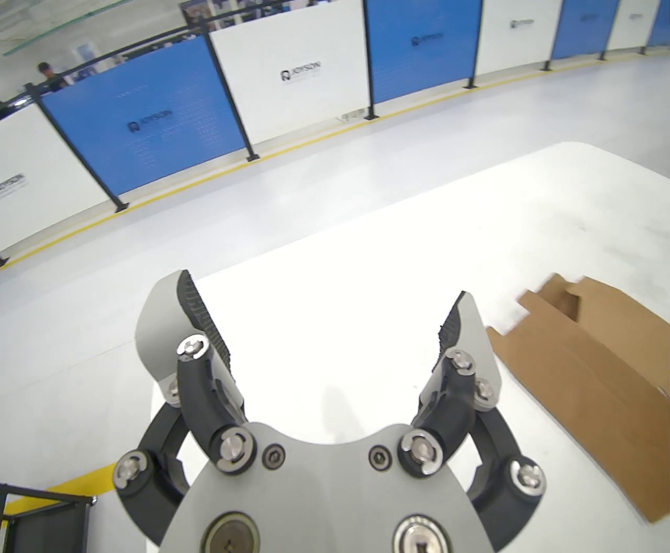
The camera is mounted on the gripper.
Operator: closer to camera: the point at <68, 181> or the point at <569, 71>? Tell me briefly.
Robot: It looks like the point at <68, 181> is nearer.
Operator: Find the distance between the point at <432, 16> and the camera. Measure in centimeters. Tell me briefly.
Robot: Close to 226 centimetres.
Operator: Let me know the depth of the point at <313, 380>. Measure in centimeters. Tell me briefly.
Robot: 30 centimetres, roughly.
